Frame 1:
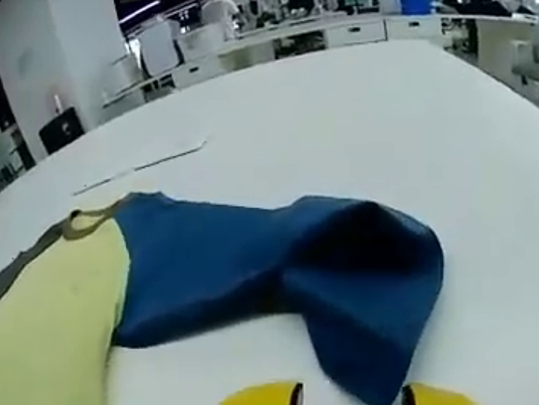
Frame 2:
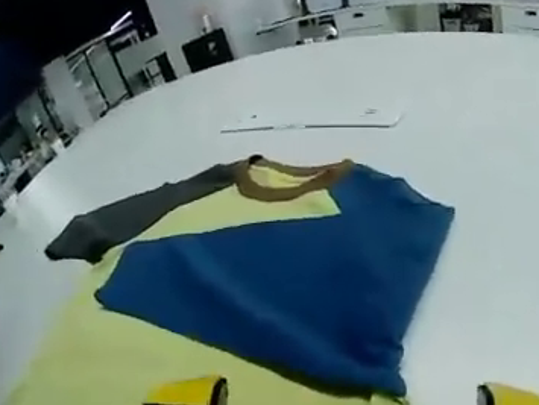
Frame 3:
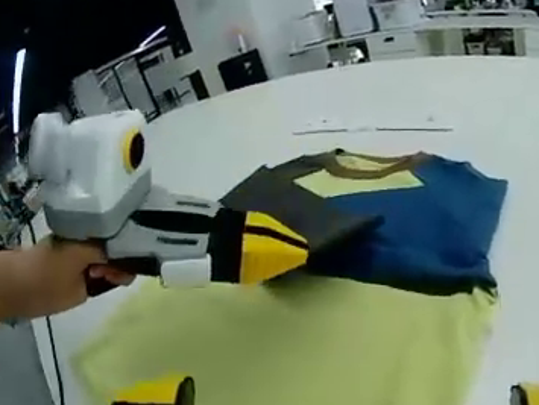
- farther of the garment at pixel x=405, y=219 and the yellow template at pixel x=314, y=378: The garment.
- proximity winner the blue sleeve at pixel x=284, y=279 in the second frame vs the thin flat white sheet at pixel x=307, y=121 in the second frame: The blue sleeve.
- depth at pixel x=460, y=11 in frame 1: 70.1 inches.
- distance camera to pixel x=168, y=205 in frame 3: 8.8 inches.
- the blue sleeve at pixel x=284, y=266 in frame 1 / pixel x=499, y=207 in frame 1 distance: 6.2 inches.
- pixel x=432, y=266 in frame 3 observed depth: 8.1 inches.
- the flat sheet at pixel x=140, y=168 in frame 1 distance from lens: 18.6 inches.
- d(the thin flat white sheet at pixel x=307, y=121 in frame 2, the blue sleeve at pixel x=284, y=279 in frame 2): 10.8 inches.
